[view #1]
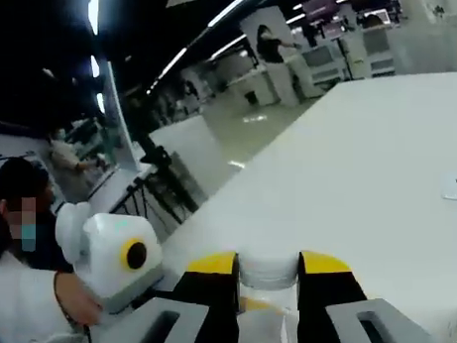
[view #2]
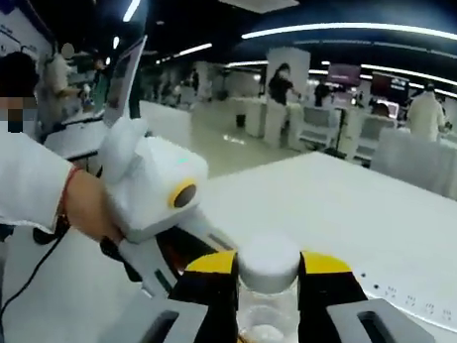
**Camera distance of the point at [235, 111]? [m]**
Approx. 4.85 m

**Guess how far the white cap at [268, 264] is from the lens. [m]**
Approx. 0.10 m

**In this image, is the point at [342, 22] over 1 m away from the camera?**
Yes

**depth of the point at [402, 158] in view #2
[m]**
Approx. 0.73 m

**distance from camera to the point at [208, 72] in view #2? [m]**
Approx. 4.63 m

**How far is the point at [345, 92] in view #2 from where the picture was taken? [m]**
Approx. 2.79 m

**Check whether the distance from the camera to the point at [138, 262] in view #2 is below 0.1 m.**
No

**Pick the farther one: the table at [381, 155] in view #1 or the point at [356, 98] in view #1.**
The point at [356, 98] in view #1

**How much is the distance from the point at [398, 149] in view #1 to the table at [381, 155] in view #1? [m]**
Approx. 0.04 m

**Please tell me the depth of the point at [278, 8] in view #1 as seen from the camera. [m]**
Approx. 3.54 m

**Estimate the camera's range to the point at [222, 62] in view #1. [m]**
Approx. 4.75 m

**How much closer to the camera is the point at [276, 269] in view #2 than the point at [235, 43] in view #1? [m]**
4.32 m

